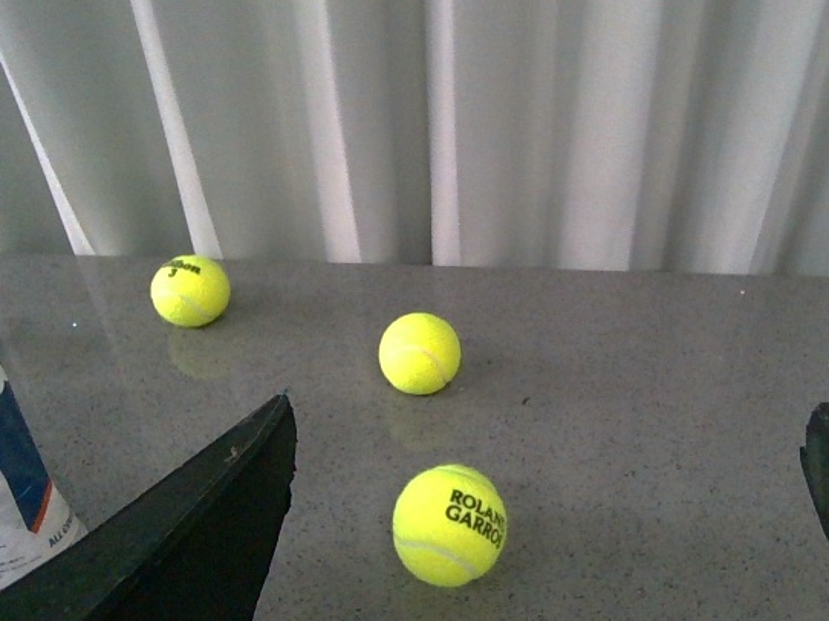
> In this picture, the can @ x=23, y=493 is left of the gripper or right?
The lateral correction needed for the can @ x=23, y=493 is to the left.
> From where this photo was taken, how far away is the can @ x=23, y=493? (in millimetres)
The can @ x=23, y=493 is at a depth of 308 millimeters.
> How much higher or lower than the tool line is the can @ x=23, y=493, as seen by the wrist camera? (in millimetres)
The TCP, moving up or down in the tool frame to center on the can @ x=23, y=493, needs to go 179 millimeters down.
